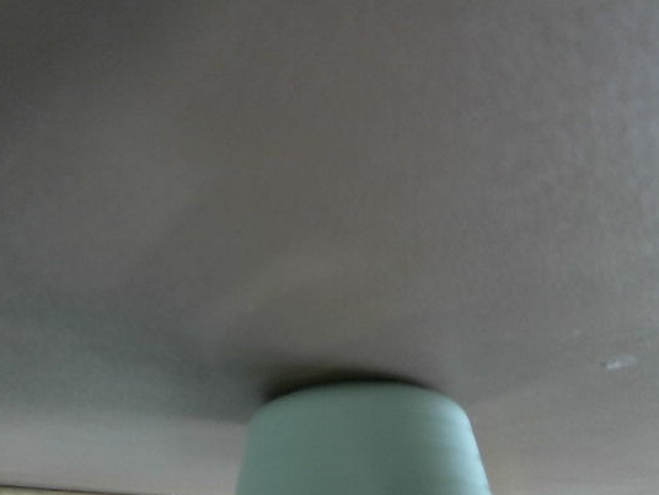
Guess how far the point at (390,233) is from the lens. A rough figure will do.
Roughly 8 centimeters.

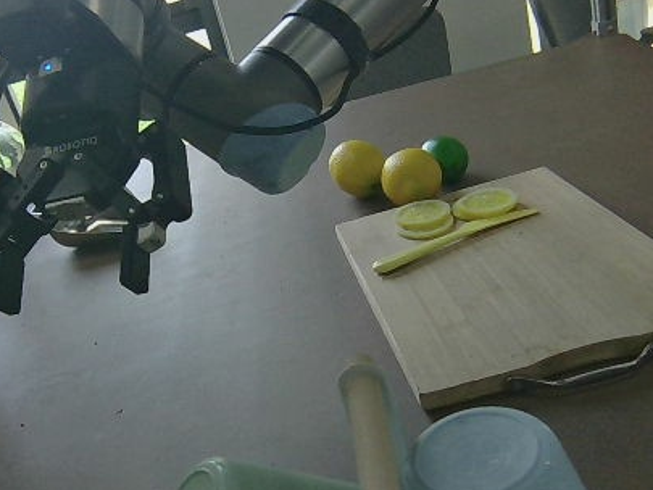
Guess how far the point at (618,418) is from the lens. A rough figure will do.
Roughly 49 centimeters.

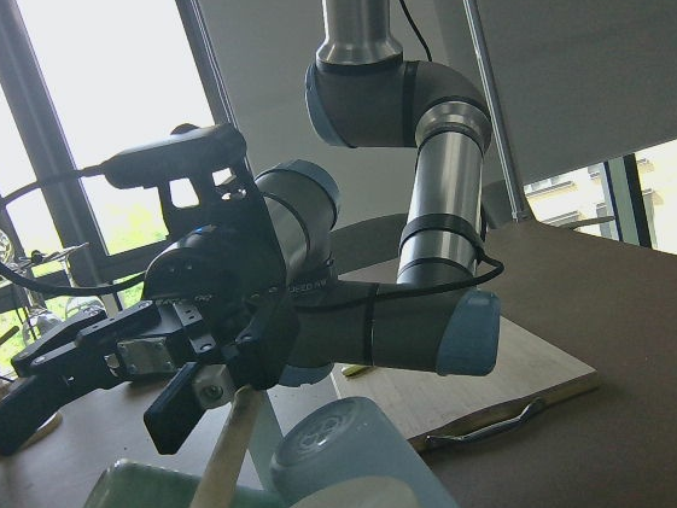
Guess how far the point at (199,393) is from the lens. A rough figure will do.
Roughly 26 centimeters.

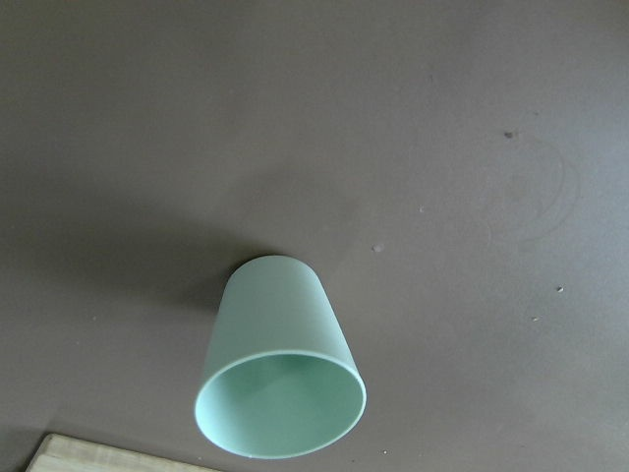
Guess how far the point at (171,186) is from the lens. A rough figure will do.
Roughly 23 centimeters.

